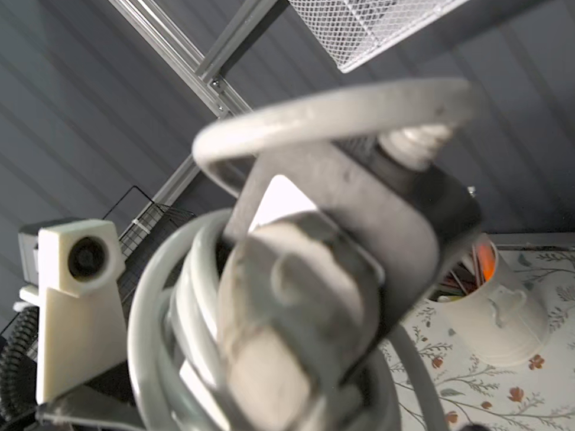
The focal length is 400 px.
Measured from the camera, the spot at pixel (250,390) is 6.7 cm away.
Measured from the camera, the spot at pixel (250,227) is 9.8 cm away.
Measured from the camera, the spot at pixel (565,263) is 49.6 cm away.
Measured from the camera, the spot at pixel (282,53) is 61.3 cm away.
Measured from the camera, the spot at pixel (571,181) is 48.6 cm away.
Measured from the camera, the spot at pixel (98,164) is 67.3 cm away.
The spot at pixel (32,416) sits 18.3 cm from the camera.
